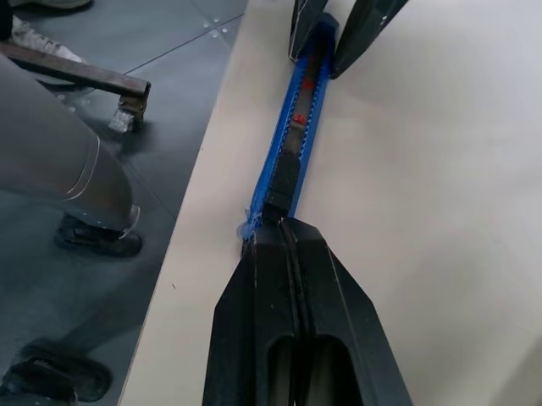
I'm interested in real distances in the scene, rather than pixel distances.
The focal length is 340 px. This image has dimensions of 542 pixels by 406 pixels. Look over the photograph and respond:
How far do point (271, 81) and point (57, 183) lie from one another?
0.26 m

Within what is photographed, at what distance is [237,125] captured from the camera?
0.12 m

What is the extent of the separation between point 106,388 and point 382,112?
2.417 ft

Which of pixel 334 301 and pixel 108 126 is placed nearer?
pixel 334 301

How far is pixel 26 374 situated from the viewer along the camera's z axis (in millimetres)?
603

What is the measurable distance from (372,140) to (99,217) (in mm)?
391

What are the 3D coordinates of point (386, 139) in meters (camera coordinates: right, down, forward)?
(0.048, -0.025, 0.135)

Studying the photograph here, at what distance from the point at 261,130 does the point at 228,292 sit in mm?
71

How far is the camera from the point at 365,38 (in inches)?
5.02

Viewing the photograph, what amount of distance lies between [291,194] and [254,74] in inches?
1.98

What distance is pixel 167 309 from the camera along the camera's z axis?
0.10m

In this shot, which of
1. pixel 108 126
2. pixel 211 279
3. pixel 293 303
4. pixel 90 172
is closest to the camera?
pixel 293 303

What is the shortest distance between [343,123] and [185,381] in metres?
0.10

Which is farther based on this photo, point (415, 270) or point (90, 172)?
point (90, 172)

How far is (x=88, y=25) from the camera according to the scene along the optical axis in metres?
0.87

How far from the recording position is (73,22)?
0.86 m

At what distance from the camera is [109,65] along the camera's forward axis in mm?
853

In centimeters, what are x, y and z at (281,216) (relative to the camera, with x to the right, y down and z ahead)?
(0.5, 0.5, 11.1)

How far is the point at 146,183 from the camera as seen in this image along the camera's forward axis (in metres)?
0.80

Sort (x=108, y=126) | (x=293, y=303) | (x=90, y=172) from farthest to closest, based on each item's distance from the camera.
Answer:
(x=108, y=126)
(x=90, y=172)
(x=293, y=303)

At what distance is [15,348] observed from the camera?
26.24 inches

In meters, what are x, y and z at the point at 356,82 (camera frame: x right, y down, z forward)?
(0.037, -0.049, 0.139)
